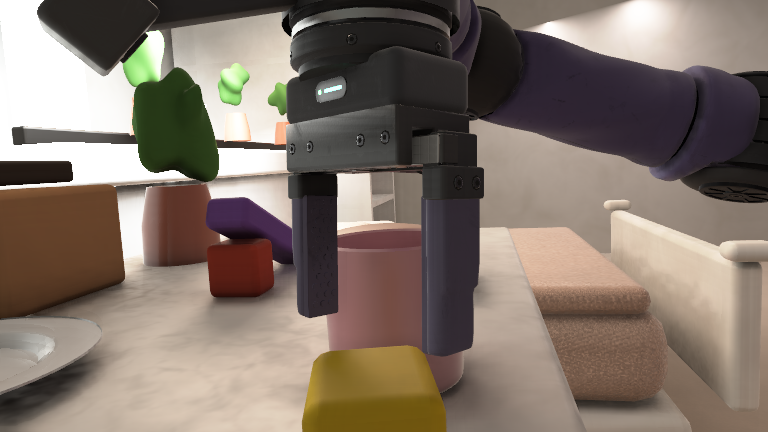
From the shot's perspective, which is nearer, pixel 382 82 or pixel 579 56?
pixel 382 82

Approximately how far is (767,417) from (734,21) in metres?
3.98

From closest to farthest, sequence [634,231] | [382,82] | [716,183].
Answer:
[382,82], [716,183], [634,231]

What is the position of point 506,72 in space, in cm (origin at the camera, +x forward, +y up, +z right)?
(38.1, 10.6, 9.0)

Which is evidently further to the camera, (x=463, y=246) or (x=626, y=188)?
(x=626, y=188)

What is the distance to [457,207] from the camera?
0.17 meters

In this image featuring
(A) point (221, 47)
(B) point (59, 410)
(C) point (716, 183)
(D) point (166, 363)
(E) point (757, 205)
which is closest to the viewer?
(B) point (59, 410)

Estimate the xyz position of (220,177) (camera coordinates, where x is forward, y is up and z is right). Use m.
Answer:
(2.246, 0.167, -0.708)

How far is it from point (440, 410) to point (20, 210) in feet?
1.73

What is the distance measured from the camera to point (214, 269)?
22.19 inches

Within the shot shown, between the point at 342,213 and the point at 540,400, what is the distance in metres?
3.94

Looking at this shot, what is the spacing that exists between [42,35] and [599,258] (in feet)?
9.91

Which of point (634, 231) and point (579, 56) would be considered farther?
point (634, 231)

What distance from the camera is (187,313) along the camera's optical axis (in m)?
0.52

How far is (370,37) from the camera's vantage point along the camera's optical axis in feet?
0.57

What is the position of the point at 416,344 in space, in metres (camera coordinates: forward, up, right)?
(0.295, -0.073, 0.019)

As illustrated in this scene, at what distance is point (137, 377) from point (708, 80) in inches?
18.52

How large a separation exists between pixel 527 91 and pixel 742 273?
1.60 meters

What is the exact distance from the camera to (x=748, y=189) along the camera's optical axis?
0.41m

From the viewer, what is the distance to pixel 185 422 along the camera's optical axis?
291 millimetres

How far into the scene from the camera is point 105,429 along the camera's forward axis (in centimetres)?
28.8

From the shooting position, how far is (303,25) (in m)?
0.19

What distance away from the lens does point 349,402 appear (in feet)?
0.57
